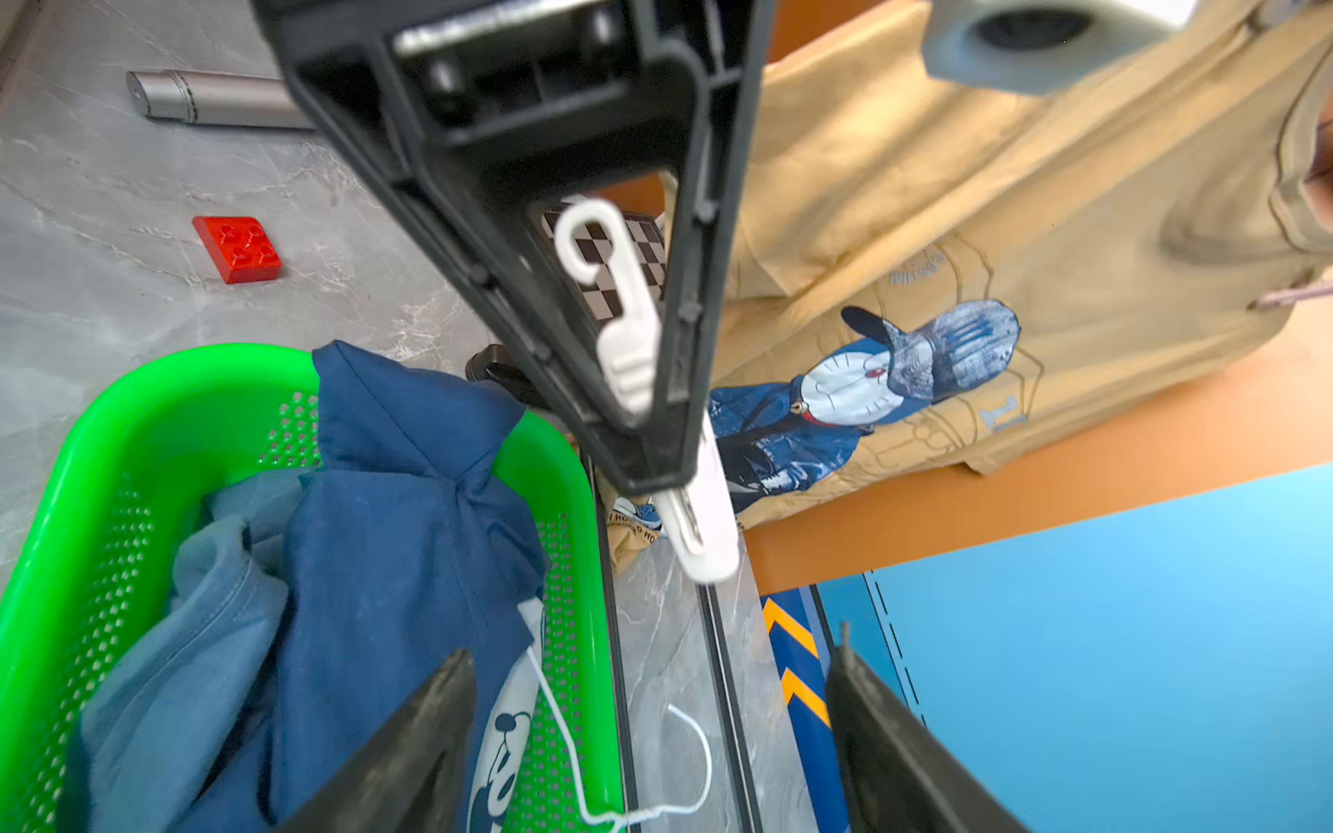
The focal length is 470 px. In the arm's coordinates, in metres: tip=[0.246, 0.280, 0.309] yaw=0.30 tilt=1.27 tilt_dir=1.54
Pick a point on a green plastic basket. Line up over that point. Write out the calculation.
Green plastic basket: pixel (210, 418)
Where the gripper would land: (337, 733)
Error right in the image ≈ -0.097 m
Error up in the image ≈ 0.121 m
Image right, in the arm's axes = (cos(yaw), sin(yaw)) = (cos(0.30), sin(0.30)) = (0.955, 0.296)
Image up, in the arm's axes = (-sin(yaw), cos(yaw)) = (-0.296, 0.955)
Move = error right × image right + error up × image up = -0.097 × (0.955, 0.296) + 0.121 × (-0.296, 0.955) = (-0.128, 0.087) m
New position = tip + move = (0.246, 0.280) + (-0.128, 0.087) = (0.118, 0.367) m
Length of the move = √((-0.128)² + 0.087²) = 0.155 m
Already lined up (within 0.02 m)? 0.155 ≥ 0.02, so no
